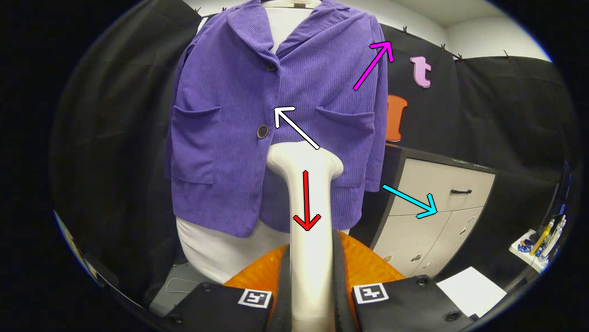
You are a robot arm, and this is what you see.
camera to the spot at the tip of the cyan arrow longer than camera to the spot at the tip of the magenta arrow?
nope
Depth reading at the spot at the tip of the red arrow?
The spot at the tip of the red arrow sits 121 millimeters from the camera.
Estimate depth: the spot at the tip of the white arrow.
The camera is separated from the spot at the tip of the white arrow by 270 millimeters.
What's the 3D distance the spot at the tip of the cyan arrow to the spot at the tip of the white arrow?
Straight-line distance, the spot at the tip of the cyan arrow to the spot at the tip of the white arrow: 504 millimeters.
